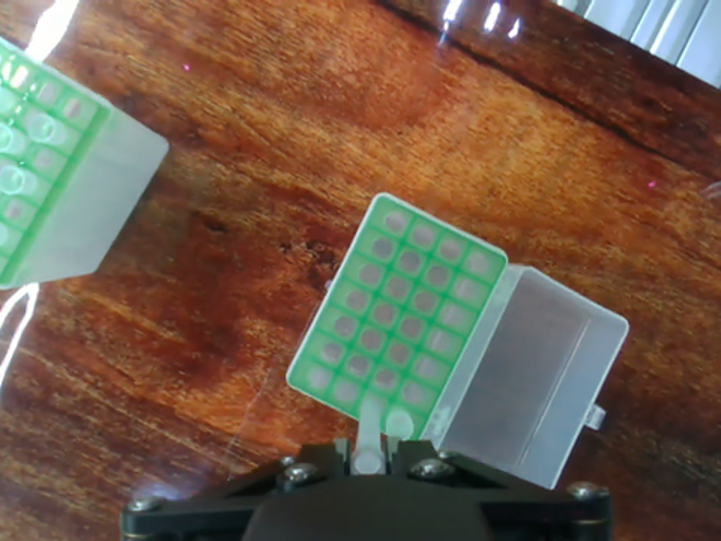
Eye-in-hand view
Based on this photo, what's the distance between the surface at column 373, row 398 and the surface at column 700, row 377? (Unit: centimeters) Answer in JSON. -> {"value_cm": 27.9}
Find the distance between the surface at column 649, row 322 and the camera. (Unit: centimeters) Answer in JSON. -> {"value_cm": 51.1}
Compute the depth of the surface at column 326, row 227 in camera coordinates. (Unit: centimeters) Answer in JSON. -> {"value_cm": 51.8}
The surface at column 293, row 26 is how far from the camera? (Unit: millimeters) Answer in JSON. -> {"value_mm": 516}
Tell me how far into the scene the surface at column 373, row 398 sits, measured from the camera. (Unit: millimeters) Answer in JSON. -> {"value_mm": 384}
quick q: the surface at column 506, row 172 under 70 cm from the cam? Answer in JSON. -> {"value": true}
